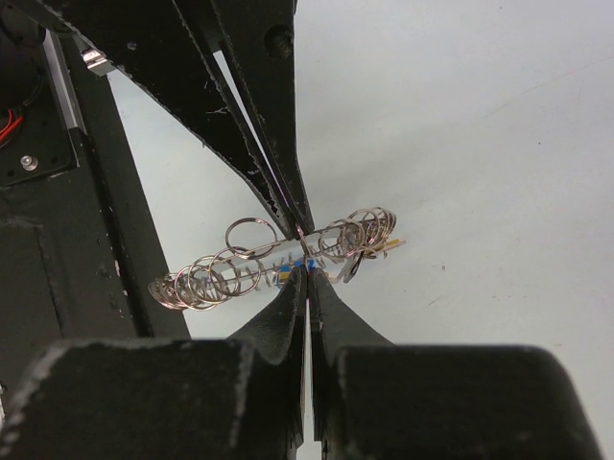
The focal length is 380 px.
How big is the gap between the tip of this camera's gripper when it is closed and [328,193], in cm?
23.4

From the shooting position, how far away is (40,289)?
333 mm

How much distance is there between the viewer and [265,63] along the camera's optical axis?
0.104 metres

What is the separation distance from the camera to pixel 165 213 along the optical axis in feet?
1.183

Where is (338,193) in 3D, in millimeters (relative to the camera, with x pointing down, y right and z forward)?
(-40, 27, 377)

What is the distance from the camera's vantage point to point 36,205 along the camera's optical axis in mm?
349

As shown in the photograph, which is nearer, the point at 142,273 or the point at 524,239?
the point at 142,273

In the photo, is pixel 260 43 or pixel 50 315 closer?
pixel 260 43

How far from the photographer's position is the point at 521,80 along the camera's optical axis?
0.424 m

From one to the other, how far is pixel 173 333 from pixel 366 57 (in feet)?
1.151

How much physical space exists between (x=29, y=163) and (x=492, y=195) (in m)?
0.461

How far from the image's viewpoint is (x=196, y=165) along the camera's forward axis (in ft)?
1.223

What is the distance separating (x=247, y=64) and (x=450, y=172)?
0.332 meters

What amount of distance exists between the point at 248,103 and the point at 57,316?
12.63 inches

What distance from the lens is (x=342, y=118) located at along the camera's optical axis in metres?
0.396

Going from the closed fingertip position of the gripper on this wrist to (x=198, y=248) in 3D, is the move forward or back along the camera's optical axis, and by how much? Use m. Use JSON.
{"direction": "forward", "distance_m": 0.206}

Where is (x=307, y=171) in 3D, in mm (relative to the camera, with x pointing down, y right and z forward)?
(-63, -4, 380)

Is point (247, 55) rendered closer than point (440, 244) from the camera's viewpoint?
Yes

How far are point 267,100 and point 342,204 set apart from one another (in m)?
0.266

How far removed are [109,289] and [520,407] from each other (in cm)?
37.0

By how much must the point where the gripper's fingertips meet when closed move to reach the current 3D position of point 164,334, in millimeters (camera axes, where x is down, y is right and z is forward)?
(76, -133, 190)

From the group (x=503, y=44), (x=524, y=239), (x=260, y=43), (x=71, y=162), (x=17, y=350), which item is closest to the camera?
(x=260, y=43)

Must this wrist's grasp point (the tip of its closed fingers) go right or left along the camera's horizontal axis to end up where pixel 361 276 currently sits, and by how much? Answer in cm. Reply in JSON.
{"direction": "right", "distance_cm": 4.9}

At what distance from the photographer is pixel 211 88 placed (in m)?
0.105

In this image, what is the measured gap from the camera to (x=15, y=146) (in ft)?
1.172

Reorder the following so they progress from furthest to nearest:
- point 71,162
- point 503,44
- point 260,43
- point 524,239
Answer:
point 503,44
point 524,239
point 71,162
point 260,43

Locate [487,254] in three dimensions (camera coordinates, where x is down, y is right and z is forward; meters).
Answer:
(0.021, 0.177, 0.375)
